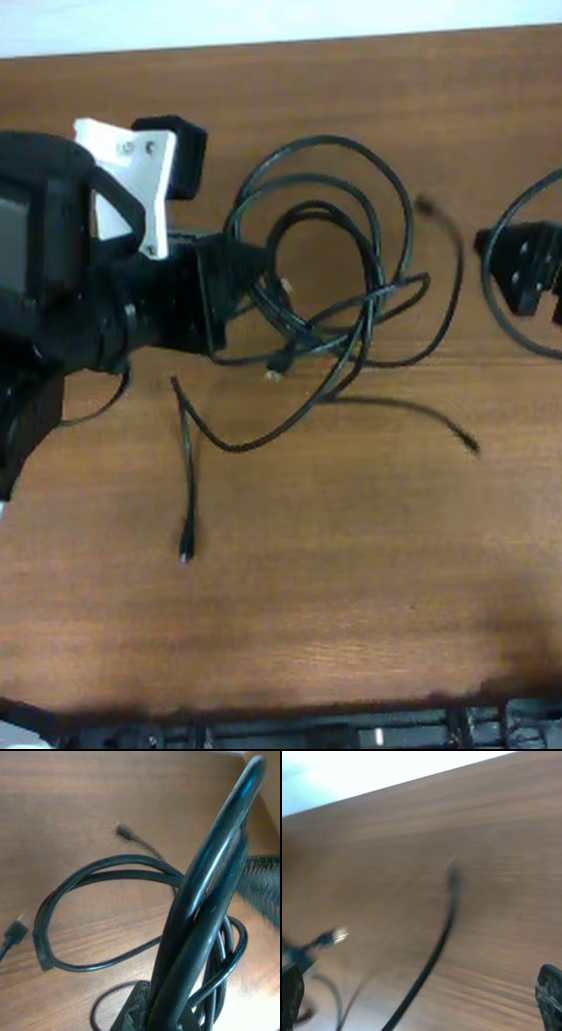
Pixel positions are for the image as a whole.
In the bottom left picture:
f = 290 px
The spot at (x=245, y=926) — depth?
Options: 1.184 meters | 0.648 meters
0.648 meters
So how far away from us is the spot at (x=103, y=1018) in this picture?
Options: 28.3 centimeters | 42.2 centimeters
42.2 centimeters
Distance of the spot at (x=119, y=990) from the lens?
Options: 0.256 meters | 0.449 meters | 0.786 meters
0.449 meters
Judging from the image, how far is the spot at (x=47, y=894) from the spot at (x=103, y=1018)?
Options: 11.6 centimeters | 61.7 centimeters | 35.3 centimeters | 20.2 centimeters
20.2 centimeters
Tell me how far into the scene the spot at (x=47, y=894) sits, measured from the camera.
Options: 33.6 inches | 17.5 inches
17.5 inches
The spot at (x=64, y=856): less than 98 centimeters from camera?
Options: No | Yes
Yes
